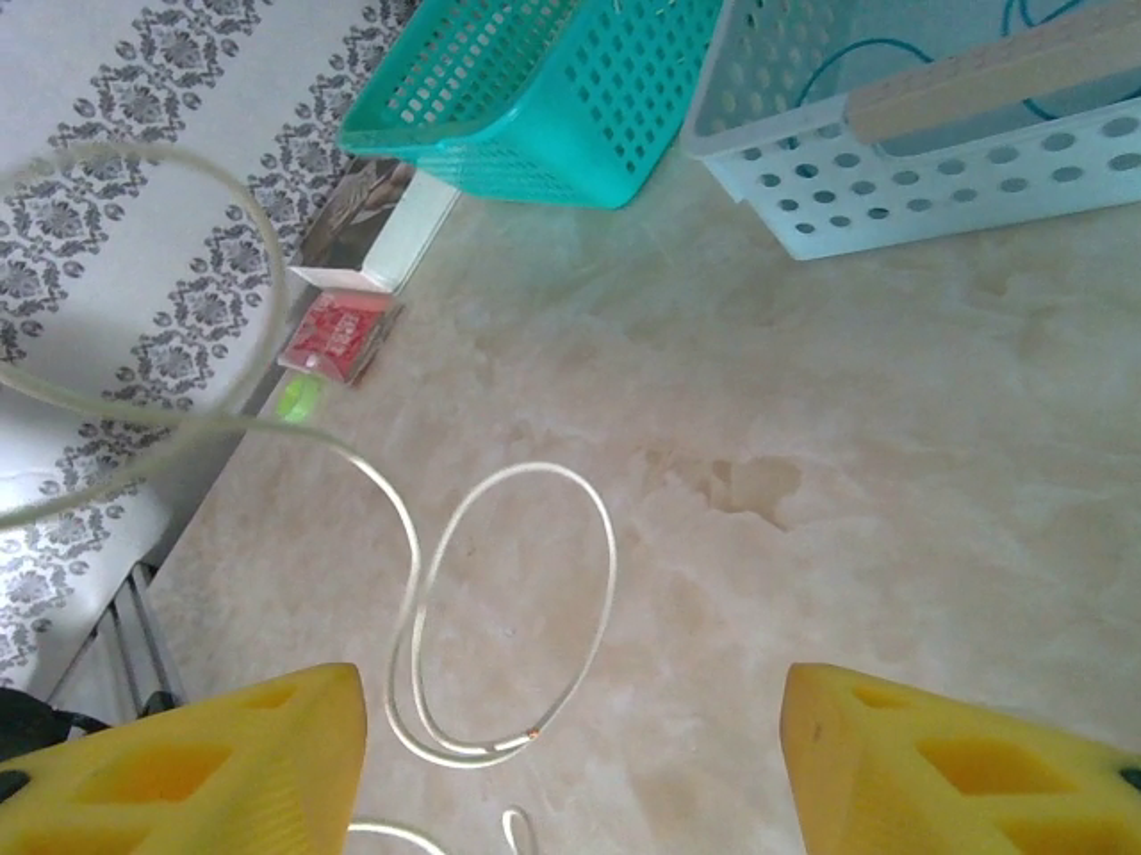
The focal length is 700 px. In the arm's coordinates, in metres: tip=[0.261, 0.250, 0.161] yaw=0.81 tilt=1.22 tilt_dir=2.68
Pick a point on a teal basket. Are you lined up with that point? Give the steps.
Teal basket: pixel (532, 98)
Spot straight below the gripper: (926, 830)
Offset right in the image ≈ -0.053 m
Offset up in the image ≈ 0.292 m
Image right, in the arm's axes = (cos(yaw), sin(yaw)) = (cos(0.81), sin(0.81)) = (0.689, 0.724)
Image up, in the arm's axes = (-sin(yaw), cos(yaw)) = (-0.724, 0.689)
Move = offset right × image right + offset up × image up = -0.053 × (0.689, 0.724) + 0.292 × (-0.724, 0.689) = (-0.248, 0.163) m
Goal = tip + move = (0.261, 0.250) + (-0.248, 0.163) = (0.013, 0.413) m
Length of the move = √((-0.248)² + 0.163²) = 0.297 m
Lined up (within 0.02 m)? 0.297 ≥ 0.02, so no
